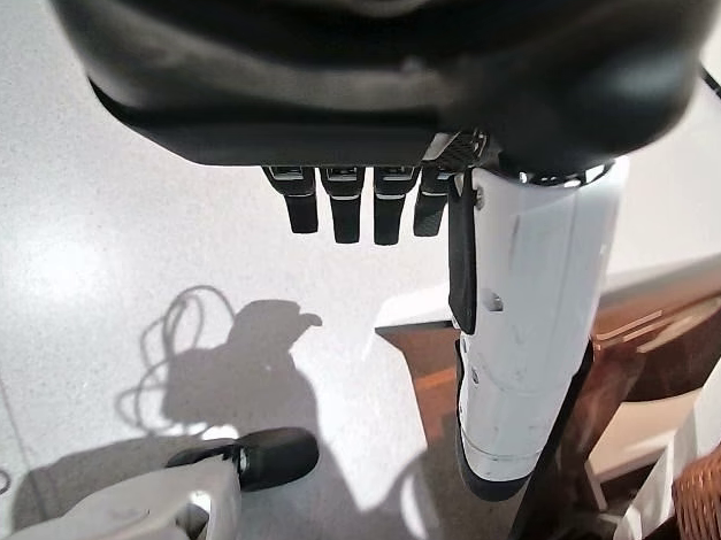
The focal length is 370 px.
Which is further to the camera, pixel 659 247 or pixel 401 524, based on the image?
pixel 659 247

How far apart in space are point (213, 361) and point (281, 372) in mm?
91

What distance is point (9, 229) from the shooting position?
0.50 m

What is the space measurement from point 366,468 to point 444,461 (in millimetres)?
116

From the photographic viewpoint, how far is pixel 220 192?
1.952 feet

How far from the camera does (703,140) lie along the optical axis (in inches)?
39.55

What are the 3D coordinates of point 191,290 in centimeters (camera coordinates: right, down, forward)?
(-23.9, 2.8, 53.0)

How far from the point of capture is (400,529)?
1.623 feet

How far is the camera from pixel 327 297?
57.9 cm

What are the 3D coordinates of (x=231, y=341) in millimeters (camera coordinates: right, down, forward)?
(-179, 100, 520)

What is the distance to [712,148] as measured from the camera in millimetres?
1003

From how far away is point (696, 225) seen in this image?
86.2 centimetres

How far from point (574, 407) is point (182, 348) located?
0.46 m

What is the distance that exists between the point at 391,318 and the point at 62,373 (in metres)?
0.43

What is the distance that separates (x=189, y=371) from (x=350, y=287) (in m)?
0.25

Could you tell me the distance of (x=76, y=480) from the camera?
42.8 centimetres

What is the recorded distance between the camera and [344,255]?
24.10 inches

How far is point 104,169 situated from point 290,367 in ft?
1.32

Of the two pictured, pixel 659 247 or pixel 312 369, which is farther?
pixel 659 247

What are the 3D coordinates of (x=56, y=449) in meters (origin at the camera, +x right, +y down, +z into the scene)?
(-0.347, 0.206, 0.433)
